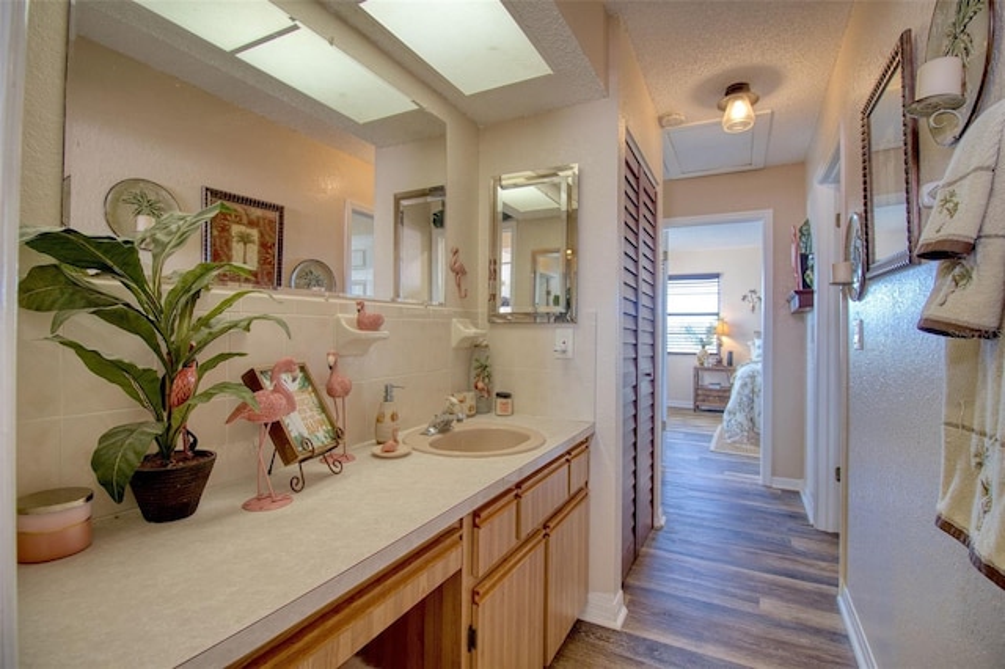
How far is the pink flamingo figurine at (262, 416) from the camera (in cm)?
96.0
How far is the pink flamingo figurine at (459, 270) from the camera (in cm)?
196.7
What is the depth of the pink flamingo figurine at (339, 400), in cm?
128.7
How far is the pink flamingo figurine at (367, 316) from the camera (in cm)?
140.0
